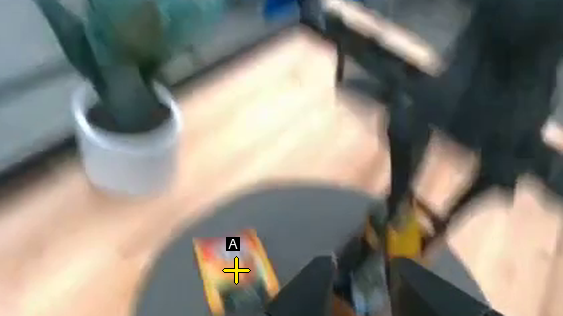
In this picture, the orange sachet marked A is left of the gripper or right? Hmm, left.
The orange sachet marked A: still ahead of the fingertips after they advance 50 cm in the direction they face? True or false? False.
